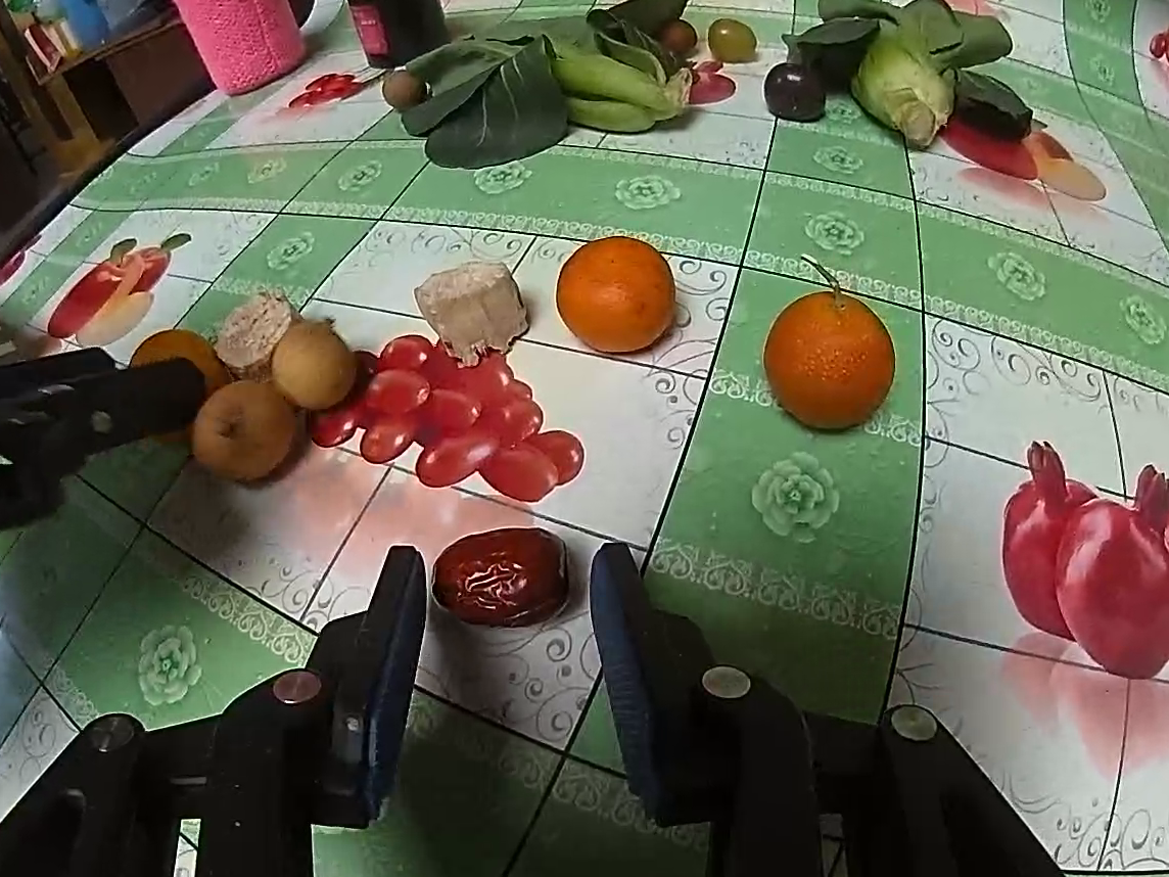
Question: Width of the orange at (613, 296) please.
Answer: 3.0 centimetres

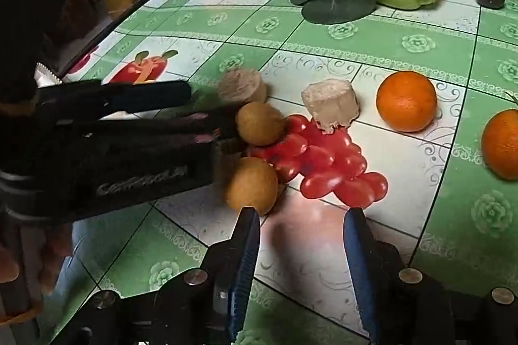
Question: Width of the brown fruit at (261, 125) please.
Answer: 2.5 centimetres

